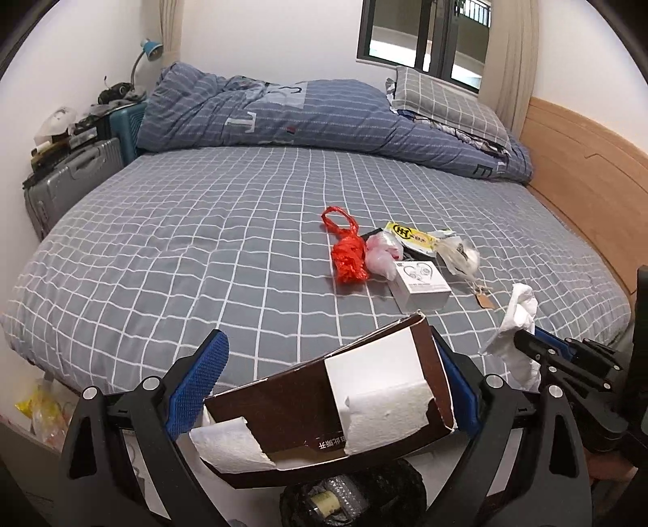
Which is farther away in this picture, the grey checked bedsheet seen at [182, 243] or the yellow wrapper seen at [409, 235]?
yellow wrapper
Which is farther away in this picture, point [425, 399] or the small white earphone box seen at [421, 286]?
small white earphone box seen at [421, 286]
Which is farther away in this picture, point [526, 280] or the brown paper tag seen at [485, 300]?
point [526, 280]
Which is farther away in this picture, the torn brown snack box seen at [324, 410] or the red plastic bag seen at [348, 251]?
red plastic bag
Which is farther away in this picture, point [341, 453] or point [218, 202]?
point [218, 202]
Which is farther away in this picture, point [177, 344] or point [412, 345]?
point [177, 344]
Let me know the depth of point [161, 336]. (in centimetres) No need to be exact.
25
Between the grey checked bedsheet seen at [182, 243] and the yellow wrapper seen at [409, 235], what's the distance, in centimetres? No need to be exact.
43
